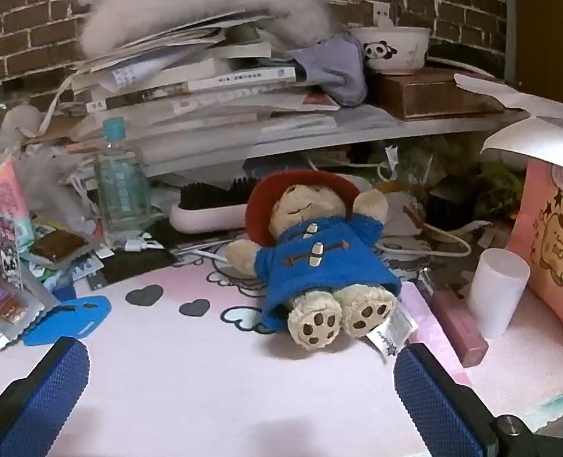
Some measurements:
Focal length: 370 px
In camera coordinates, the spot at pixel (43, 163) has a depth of 38 centimeters.
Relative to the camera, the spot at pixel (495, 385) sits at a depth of 19 centimeters.
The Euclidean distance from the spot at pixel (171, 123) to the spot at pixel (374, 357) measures 30 centimeters.
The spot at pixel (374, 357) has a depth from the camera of 21 centimeters.
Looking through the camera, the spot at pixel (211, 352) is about 21 centimeters away.
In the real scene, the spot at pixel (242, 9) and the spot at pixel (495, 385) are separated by 51 centimeters, point to point.
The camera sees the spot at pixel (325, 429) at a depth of 17 centimeters.
